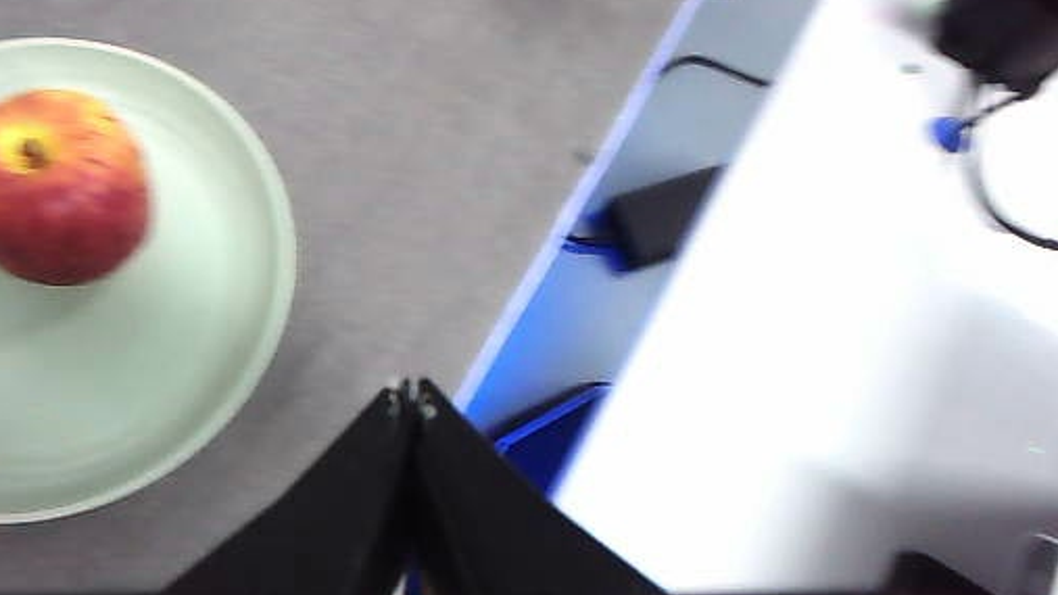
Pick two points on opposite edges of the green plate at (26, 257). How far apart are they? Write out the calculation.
Actual size ~ 19.8 cm
Endpoints: (26, 40), (26, 520)
Size in pixels = 520 - 40 = 480 px
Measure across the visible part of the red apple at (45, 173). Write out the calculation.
Actual size ~ 7.5 cm
Endpoints: (19, 94), (82, 283)
Size in pixels = sqrt((82 - 19)**2 + (283 - 94)**2) = 199 px
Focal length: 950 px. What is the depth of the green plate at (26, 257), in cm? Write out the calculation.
Depth = focal length * actual size / size in pixels = 950 * 19.8 / 480 = 39.2 cm
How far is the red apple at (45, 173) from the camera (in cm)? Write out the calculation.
Depth = focal length * actual size / size in pixels = 950 * 7.5 / 199 = 35.8 cm
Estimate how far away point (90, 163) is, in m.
0.345
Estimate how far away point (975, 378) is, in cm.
41.3
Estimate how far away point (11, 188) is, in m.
0.334
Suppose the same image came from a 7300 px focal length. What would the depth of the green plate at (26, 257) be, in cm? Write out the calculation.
Depth = focal length * actual size / size in pixels = 7300 * 19.8 / 480 = 301.1 cm
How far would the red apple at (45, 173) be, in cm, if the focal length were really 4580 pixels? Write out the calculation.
Depth = focal length * actual size / size in pixels = 4580 * 7.5 / 199 = 172.6 cm
